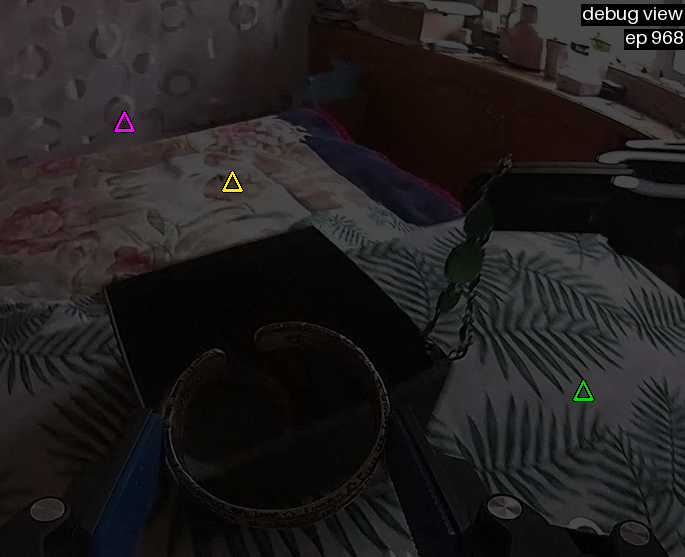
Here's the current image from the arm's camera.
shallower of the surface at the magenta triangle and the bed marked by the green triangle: The bed marked by the green triangle.
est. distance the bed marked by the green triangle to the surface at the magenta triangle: 78.3 inches.
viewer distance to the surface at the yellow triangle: 42.5 inches.
